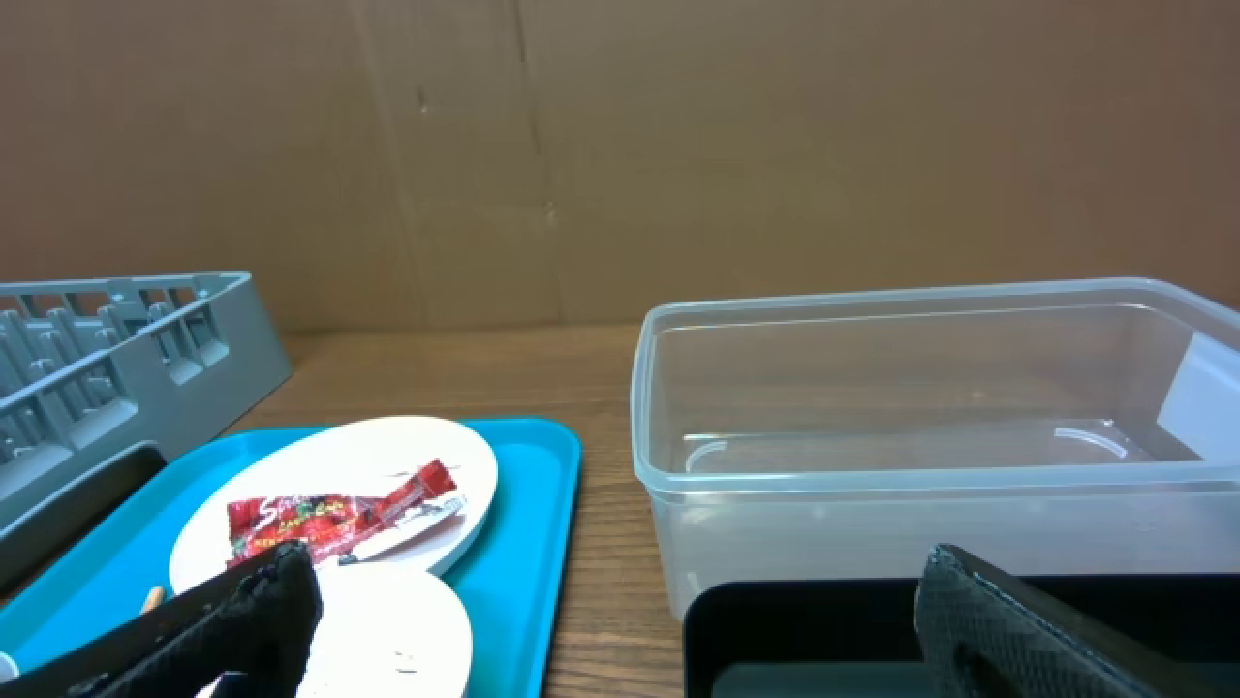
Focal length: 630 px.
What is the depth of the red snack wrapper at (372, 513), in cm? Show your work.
True span ≈ 13.1 cm
Endpoints: (231, 543), (458, 496)
Span in the image = √((458 − 231)² + (543 − 496)²) = 232 px
Distance from the camera = focal length × true span ÷ span in the image = 630 × 13.1 ÷ 232 = 35.6 cm
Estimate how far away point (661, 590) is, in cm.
33.0
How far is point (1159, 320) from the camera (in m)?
0.38
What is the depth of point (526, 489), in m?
0.41
